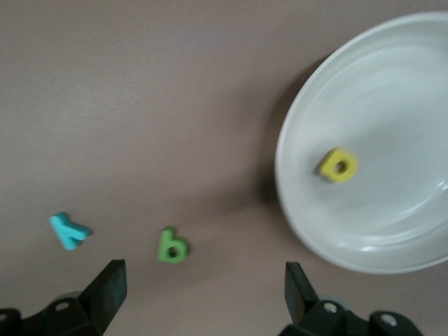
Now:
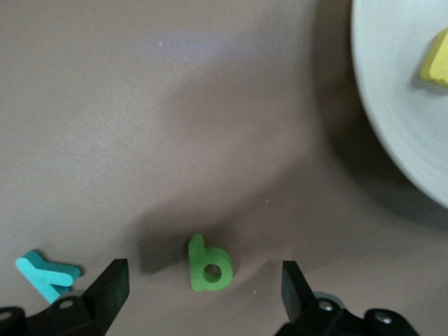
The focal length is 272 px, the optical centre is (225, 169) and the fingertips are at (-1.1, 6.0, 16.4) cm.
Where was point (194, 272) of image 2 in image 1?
[160, 250]
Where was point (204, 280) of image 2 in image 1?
[166, 255]
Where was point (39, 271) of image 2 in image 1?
[63, 227]
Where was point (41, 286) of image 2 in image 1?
[62, 237]
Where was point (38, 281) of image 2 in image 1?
[61, 233]
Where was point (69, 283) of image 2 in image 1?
[82, 238]
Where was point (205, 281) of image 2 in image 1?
[166, 256]
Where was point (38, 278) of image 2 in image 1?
[61, 231]
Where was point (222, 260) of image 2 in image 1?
[181, 245]
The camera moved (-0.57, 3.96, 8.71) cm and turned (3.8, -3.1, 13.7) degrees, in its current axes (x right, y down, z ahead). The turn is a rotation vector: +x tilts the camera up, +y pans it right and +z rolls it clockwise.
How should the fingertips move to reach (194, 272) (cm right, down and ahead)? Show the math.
Same point in image 1: (160, 250)
Lens distortion: small
Without the rotation = (160, 250) rotated by (-3.8, 3.1, -13.7) degrees = (197, 281)
Disparity in y = 281 - 272 = 9 px, too small to triangulate
Depth ≈ 15.2 cm
Right of the camera = (x - centre x) * depth / focal length = (194 - 225) * 15.2 / 272 = -1.7 cm
Down from the camera = (y - centre y) * depth / focal length = (272 - 169) * 15.2 / 272 = 5.8 cm
Offset = (right, down, depth) - fingertips = (-1.7, 5.8, 15.2) - (-1.1, 6.0, 16.4) = (-0.6, -0.2, -1.2) cm
Between the fingers? yes
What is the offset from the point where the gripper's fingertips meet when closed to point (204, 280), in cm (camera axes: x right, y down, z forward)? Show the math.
Same point in image 1: (166, 255)
Lens distortion: small
Without the rotation = (166, 255) rotated by (-3.8, 3.1, -13.7) degrees = (204, 284)
Disparity in y = 284 - 280 = 4 px, too small to triangulate
Depth ≈ 15.3 cm
Right of the camera = (x - centre x) * depth / focal length = (204 - 225) * 15.3 / 272 = -1.2 cm
Down from the camera = (y - centre y) * depth / focal length = (280 - 169) * 15.3 / 272 = 6.2 cm
Offset = (right, down, depth) - fingertips = (-1.2, 6.2, 15.3) - (-1.1, 6.0, 16.4) = (-0.1, 0.2, -1.1) cm
Between the fingers? yes
